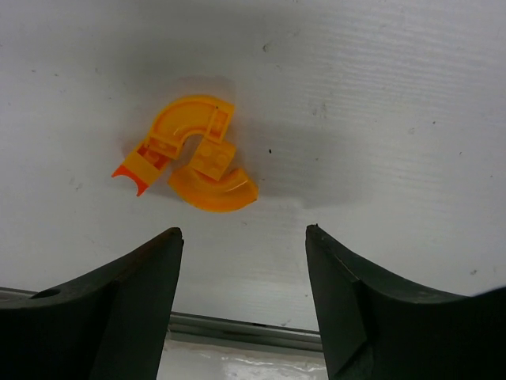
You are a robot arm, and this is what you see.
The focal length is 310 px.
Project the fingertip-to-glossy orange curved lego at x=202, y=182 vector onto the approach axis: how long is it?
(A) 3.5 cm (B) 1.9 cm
(B) 1.9 cm
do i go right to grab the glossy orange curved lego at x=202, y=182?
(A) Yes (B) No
(B) No
